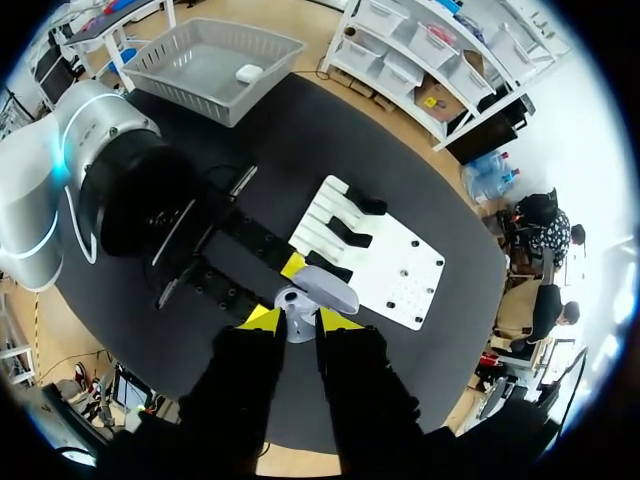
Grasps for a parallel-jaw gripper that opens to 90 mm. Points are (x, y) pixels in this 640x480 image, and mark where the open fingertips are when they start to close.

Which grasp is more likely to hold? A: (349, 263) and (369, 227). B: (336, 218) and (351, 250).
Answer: A

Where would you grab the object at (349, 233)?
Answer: [[337, 246], [350, 223]]

